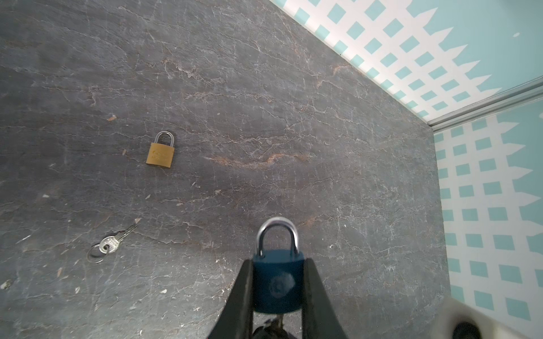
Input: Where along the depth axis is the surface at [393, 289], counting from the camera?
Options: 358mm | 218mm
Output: 358mm
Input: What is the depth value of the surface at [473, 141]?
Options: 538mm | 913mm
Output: 538mm
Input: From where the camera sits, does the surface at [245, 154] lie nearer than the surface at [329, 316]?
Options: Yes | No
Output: No
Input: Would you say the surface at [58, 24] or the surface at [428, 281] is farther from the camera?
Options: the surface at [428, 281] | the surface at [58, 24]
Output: the surface at [428, 281]
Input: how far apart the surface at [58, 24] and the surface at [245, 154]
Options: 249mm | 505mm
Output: 249mm
